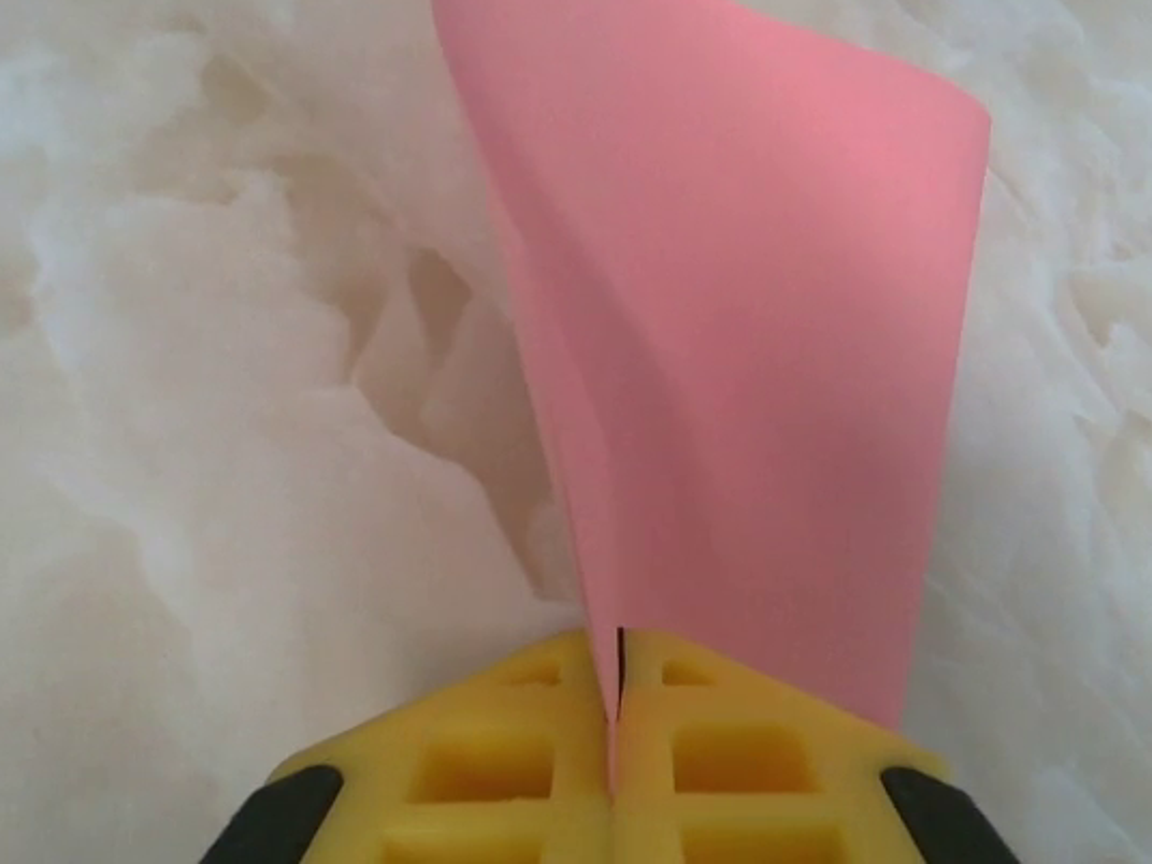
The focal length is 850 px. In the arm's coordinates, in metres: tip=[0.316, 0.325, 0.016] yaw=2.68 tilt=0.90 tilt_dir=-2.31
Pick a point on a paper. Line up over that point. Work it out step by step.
Paper: pixel (736, 192)
Going straight down, the gripper lands at: (598, 679)
Gap right in the picture ≈ 0.021 m
Gap up in the picture ≈ 0.071 m
Picture right, in the arm's axes = (cos(yaw), sin(yaw)) = (cos(2.68), sin(2.68)) = (-0.895, 0.445)
Picture up, in the arm's axes = (-sin(yaw), cos(yaw)) = (-0.445, -0.895)
Move = gap right * picture right + gap up * picture up = 0.021 * (-0.895, 0.445) + 0.071 * (-0.445, -0.895) = (-0.050, -0.054) m
Target = tip + move = (0.316, 0.325) + (-0.050, -0.054) = (0.266, 0.271) m
Distance to move = sqrt((-0.050)^2 + (-0.054)^2) = 0.074 m
Lined up to begin with (within 0.02 m)? 0.074 >= 0.02, so no
